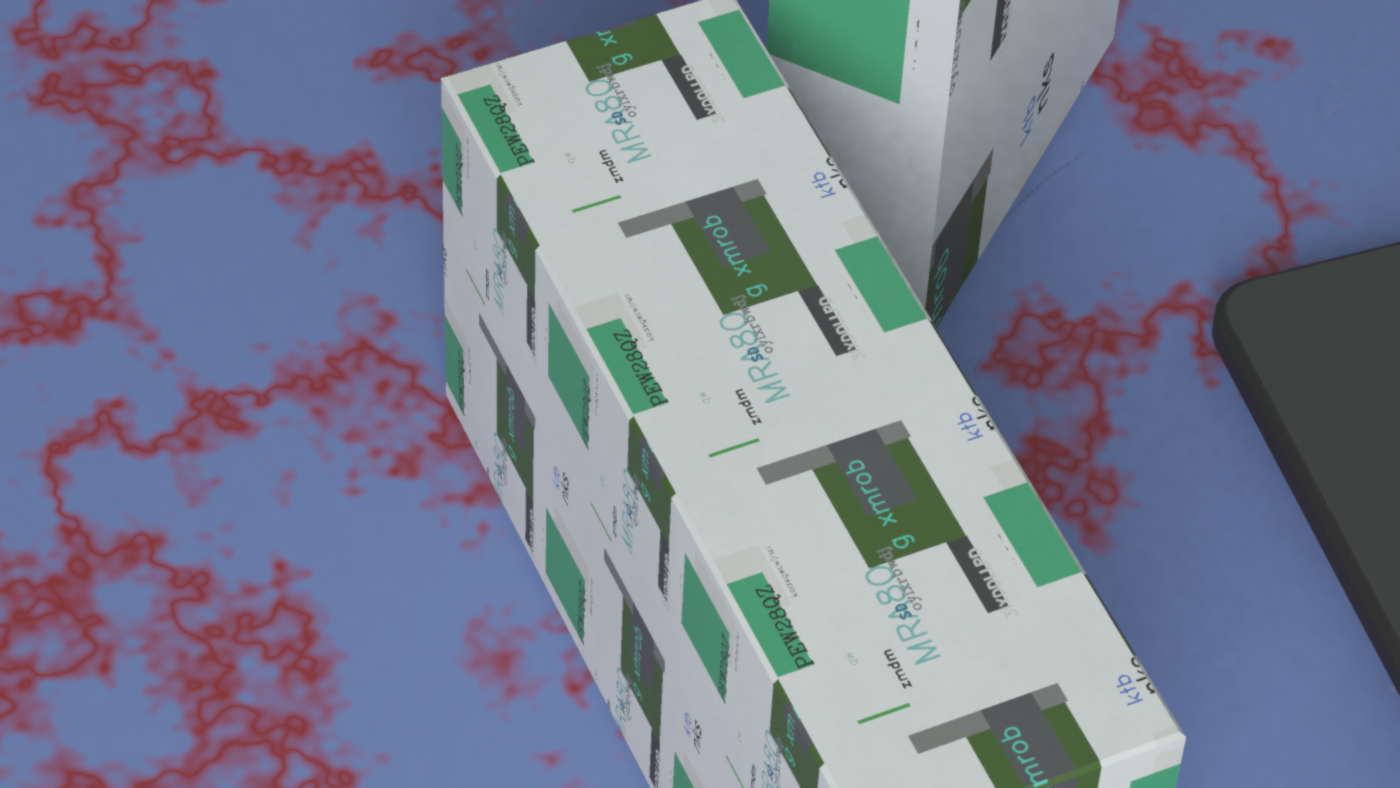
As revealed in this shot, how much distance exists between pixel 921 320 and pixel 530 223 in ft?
0.22

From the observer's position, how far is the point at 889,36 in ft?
2.58

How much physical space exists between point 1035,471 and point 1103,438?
0.050 ft

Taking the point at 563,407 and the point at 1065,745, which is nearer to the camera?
the point at 1065,745

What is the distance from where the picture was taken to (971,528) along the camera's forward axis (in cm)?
71.4

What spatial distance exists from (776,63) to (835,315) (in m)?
0.08

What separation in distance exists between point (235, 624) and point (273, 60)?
0.443ft

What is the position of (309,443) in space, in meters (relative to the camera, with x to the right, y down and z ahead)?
(-0.071, 0.009, 0.830)

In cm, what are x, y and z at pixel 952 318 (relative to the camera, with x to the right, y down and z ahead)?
(4.7, -1.4, 85.4)

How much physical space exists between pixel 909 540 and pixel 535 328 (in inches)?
3.37

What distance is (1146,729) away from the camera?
2.267ft

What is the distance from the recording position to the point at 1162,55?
35.33 inches

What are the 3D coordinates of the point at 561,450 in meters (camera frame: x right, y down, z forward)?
(-0.023, 0.010, 0.771)

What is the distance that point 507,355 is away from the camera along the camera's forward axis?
786 mm

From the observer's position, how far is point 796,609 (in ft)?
2.31

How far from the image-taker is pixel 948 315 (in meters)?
0.85

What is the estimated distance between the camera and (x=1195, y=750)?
0.79 metres

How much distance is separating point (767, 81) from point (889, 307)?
53 millimetres

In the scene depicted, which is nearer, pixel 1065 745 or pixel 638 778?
pixel 1065 745

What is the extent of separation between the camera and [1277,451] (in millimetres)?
831
